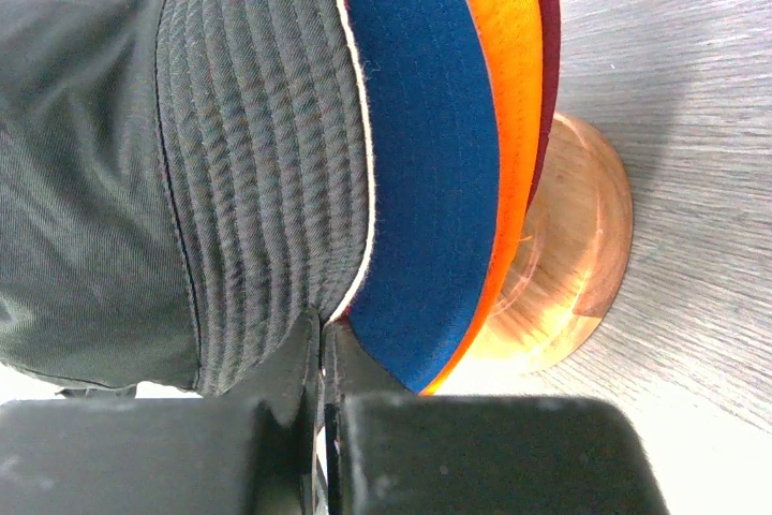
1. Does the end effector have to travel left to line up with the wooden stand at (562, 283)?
nope
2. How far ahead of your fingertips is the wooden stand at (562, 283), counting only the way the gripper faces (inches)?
2.0 in
